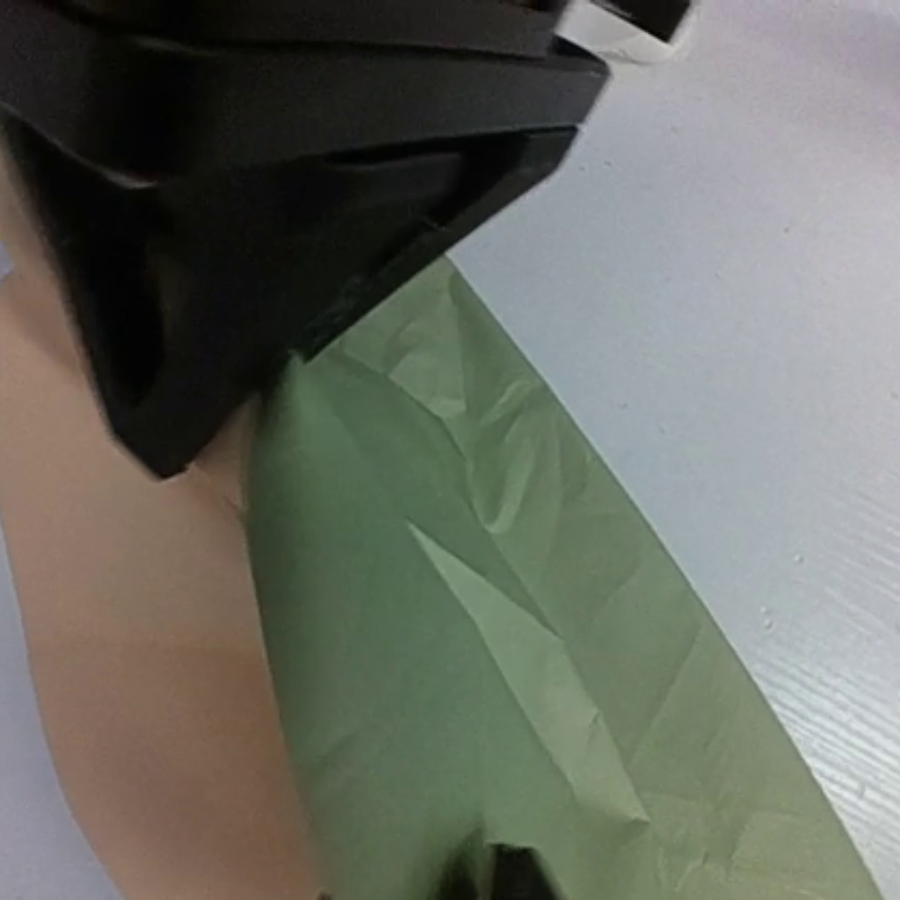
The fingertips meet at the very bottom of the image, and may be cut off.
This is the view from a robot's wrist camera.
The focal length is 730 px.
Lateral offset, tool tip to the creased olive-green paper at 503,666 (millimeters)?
Right: 19 mm
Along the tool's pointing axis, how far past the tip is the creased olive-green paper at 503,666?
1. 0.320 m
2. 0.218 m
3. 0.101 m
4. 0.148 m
4.
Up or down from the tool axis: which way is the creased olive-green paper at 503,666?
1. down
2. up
1.
